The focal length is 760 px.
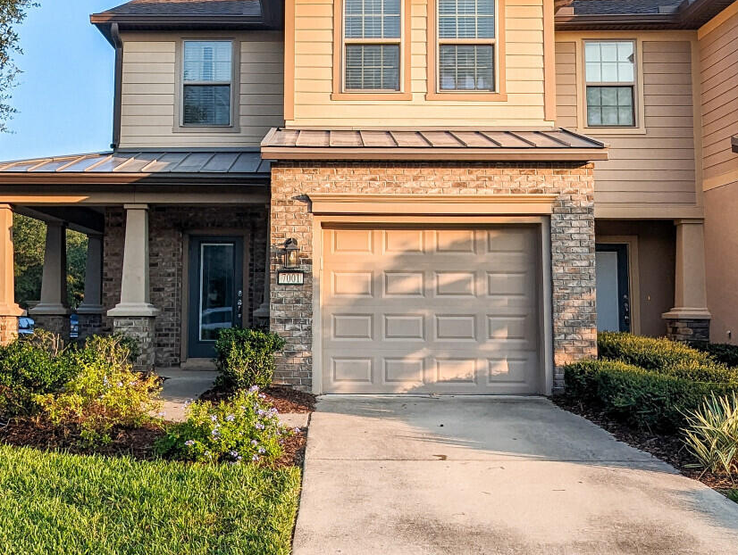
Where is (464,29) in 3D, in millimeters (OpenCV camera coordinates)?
(1380, -3713, 11186)

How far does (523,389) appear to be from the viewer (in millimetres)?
10463

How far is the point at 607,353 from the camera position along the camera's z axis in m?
10.7

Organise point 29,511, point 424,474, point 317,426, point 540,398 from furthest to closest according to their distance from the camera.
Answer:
1. point 540,398
2. point 317,426
3. point 424,474
4. point 29,511

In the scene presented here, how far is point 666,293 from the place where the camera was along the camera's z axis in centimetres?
1374

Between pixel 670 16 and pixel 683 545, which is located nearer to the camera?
pixel 683 545

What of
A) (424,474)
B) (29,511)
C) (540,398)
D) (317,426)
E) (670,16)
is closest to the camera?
(29,511)

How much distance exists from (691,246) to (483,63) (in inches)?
193

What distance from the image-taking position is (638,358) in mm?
9795

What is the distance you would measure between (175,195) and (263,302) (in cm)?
250

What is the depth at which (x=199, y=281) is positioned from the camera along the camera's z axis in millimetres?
13323

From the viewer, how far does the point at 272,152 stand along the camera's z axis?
388 inches

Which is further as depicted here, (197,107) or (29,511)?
(197,107)

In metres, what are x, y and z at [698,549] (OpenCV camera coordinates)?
(2.08, 1.72, 5.11)

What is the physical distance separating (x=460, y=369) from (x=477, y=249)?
65.4 inches

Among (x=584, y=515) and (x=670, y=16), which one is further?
(x=670, y=16)

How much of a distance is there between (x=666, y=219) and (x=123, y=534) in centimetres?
1090

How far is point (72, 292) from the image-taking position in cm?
3351

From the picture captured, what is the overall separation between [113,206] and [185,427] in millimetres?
6209

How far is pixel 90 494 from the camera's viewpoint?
5.61 m

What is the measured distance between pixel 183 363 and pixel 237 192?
3.41 m

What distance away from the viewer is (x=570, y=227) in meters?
10.3

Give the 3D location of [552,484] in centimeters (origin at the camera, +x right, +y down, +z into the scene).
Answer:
(147, 168, 640)
